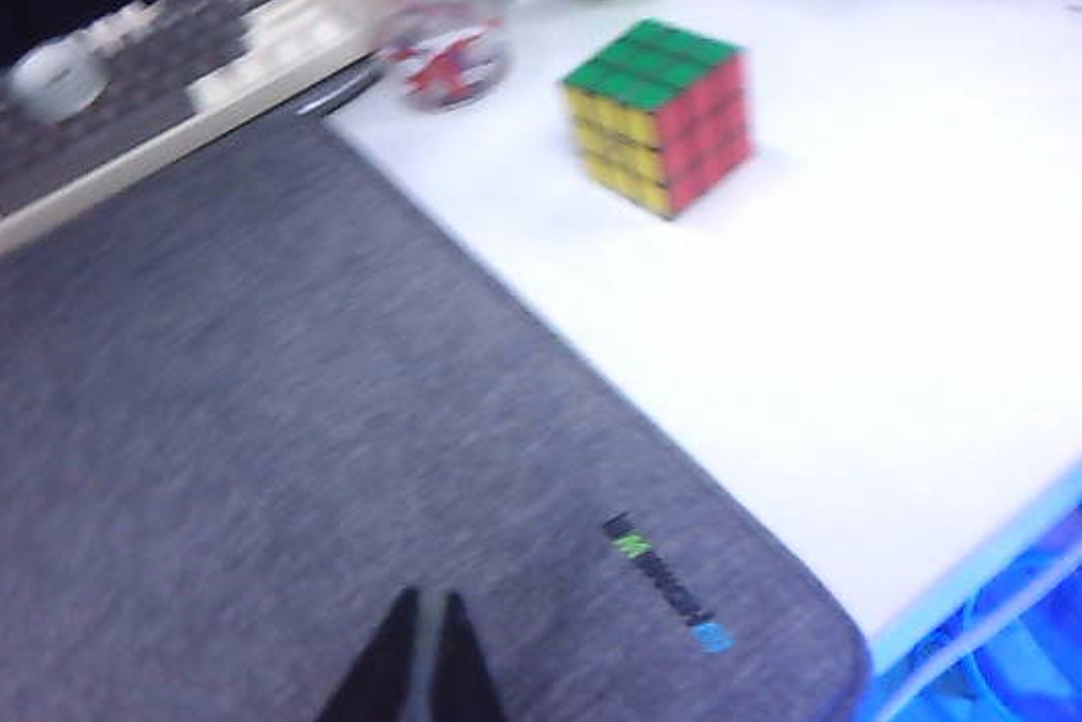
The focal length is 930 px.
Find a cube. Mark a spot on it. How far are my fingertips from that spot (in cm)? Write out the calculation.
Where the fingertips would meet: pixel (430, 605), depth ~ 9.5 cm
Cube: pixel (656, 101), depth ~ 37.4 cm
Ahead = object depth - fingertip depth = 37.4 - 9.5 = 27.9 cm
Right of the fingertips ~ 6.4 cm
Down from the fingertips ~ -9.1 cm
Distance = sqrt(ahead**2 + right**2 + down**2) = sqrt(27.9**2 + 6.4**2 + (-9.1)**2) = 30.0 cm
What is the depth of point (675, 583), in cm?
25.5
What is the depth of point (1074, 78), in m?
0.41
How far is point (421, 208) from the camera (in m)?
0.43
